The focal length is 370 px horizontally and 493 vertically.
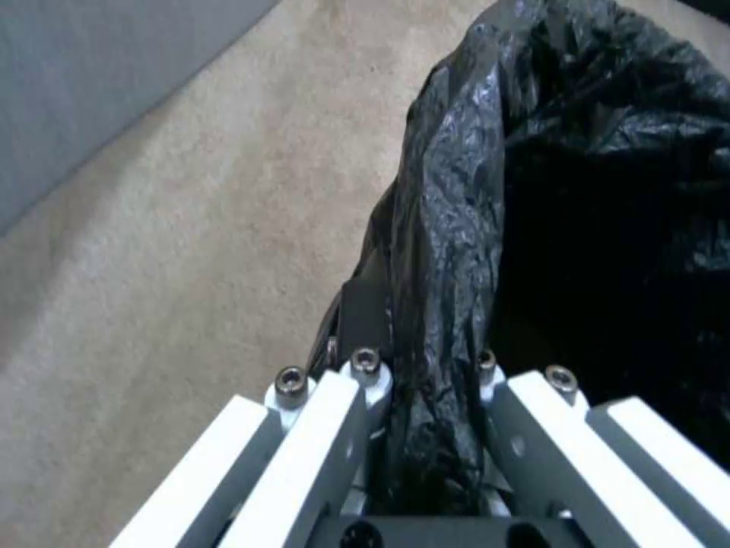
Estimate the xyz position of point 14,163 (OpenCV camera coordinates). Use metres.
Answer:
(-0.389, -0.093, 0.407)

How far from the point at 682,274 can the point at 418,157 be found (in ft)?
0.524

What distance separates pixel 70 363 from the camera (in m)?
0.392

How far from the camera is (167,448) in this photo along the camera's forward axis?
381mm

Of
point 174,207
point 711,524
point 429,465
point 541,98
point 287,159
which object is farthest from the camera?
point 287,159

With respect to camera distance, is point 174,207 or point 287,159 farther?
point 287,159

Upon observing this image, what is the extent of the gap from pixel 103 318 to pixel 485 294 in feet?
1.509

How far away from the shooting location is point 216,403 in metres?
0.408

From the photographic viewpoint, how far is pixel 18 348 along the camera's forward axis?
0.387 metres

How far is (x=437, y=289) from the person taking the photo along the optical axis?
96 mm

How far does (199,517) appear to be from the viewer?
6.3 cm

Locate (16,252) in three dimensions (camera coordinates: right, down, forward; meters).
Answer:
(-0.404, -0.020, 0.425)

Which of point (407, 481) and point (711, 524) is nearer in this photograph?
point (711, 524)

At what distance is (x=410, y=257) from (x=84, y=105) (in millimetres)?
524

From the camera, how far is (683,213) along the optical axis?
0.177 meters

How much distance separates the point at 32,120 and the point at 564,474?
549 millimetres

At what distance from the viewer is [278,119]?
59.9 cm

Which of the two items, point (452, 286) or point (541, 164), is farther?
point (541, 164)

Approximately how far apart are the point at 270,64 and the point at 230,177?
207 millimetres

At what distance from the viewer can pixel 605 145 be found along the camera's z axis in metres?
0.169

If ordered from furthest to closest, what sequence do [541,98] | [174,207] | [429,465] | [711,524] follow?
[174,207] > [541,98] > [429,465] > [711,524]

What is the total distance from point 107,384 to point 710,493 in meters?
0.472

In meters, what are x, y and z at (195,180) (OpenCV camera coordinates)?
(-0.239, -0.100, 0.519)
